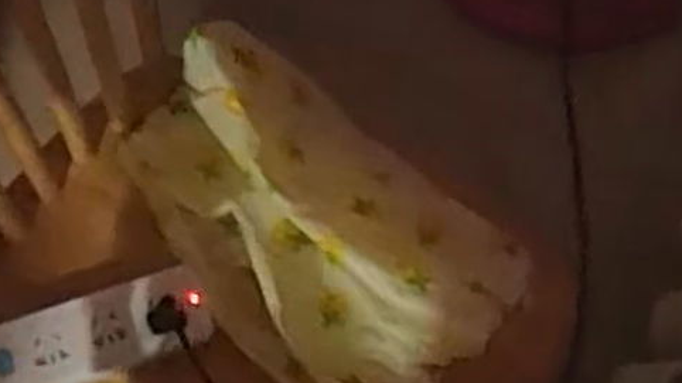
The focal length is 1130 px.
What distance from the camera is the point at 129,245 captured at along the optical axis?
33.71 inches

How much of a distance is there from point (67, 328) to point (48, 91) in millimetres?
168

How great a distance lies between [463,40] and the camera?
1.581 meters

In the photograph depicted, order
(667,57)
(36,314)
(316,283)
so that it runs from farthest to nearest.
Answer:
(667,57)
(316,283)
(36,314)

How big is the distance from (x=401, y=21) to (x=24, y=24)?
925 mm

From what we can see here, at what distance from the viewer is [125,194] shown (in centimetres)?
85.1

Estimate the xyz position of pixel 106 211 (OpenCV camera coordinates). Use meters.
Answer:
(-0.179, 0.015, 0.856)

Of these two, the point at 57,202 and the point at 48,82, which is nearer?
the point at 48,82

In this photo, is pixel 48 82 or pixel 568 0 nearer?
pixel 48 82

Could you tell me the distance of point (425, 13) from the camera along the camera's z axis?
1.605 m

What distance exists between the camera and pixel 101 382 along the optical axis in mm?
783

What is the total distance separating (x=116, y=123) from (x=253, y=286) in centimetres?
17.0

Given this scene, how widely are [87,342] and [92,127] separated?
0.552ft

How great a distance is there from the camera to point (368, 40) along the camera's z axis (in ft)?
5.363

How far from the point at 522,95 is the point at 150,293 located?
876 mm

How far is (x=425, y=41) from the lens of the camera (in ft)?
5.277

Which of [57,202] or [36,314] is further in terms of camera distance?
[57,202]

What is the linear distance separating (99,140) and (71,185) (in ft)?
0.140

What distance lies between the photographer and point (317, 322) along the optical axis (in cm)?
83.9

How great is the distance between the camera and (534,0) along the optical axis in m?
1.541

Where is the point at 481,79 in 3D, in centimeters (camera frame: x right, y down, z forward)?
(19.5, -15.5, 158.1)

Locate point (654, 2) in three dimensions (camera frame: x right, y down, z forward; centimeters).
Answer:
(40.6, -24.6, 149.1)

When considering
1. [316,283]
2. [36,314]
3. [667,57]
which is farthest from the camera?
[667,57]
